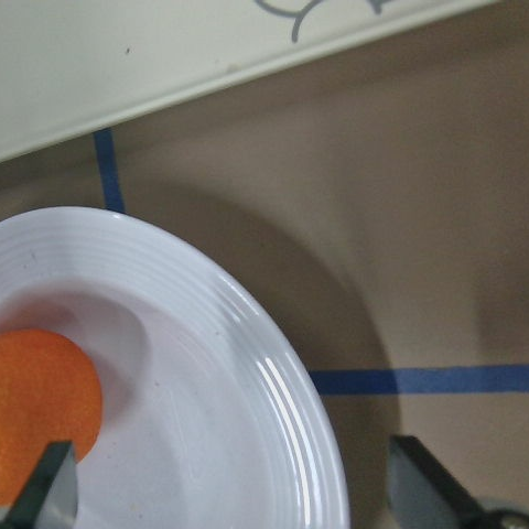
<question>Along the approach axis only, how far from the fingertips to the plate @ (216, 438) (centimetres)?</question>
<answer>6.1 cm</answer>
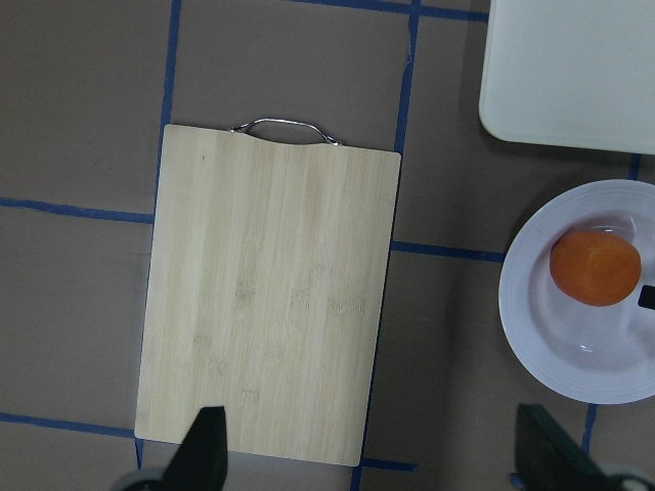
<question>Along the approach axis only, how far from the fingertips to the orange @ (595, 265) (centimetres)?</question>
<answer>26.8 cm</answer>
